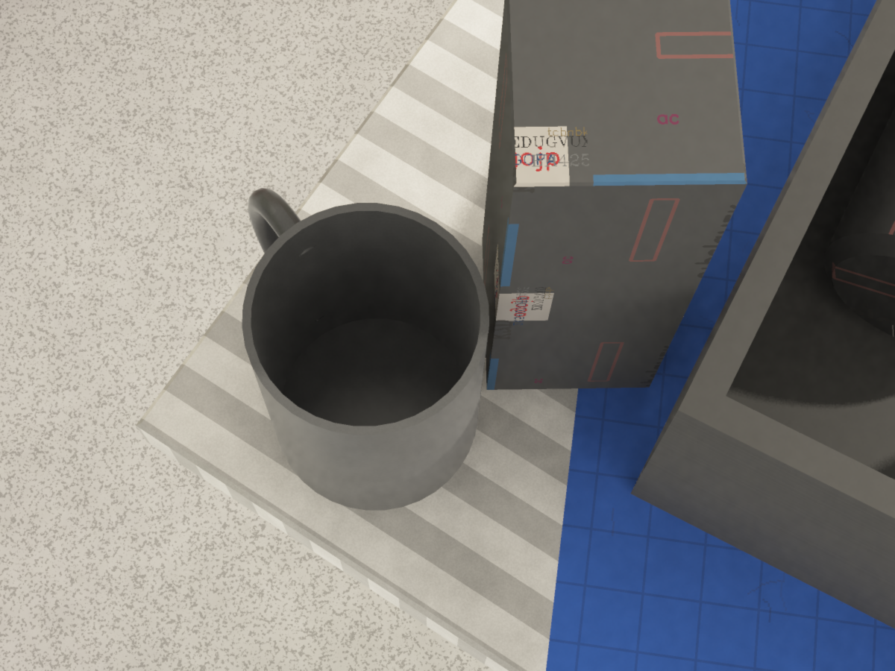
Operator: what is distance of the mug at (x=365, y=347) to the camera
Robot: 24.2 inches
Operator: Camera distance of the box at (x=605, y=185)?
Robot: 16.8 inches
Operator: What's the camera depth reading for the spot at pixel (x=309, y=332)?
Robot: 23.7 inches
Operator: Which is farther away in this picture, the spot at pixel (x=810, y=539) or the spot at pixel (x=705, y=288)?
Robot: The spot at pixel (x=705, y=288)
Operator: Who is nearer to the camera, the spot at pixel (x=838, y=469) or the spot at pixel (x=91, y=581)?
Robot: The spot at pixel (x=838, y=469)
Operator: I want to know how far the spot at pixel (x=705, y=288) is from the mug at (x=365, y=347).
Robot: 5.7 inches
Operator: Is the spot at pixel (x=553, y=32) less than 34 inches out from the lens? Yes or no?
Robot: Yes
